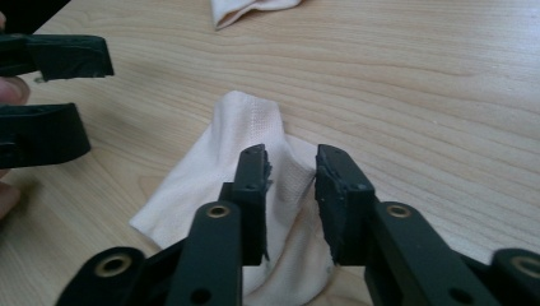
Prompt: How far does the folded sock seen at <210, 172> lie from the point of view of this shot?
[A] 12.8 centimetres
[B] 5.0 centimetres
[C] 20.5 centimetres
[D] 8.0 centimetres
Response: [A] 12.8 centimetres

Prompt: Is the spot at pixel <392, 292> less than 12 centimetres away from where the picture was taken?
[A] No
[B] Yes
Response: [B] Yes

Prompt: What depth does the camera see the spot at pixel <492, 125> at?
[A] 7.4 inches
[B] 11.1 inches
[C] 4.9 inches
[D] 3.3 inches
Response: [C] 4.9 inches

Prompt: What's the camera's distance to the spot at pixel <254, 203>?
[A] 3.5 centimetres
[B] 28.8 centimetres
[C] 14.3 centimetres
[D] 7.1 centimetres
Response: [D] 7.1 centimetres

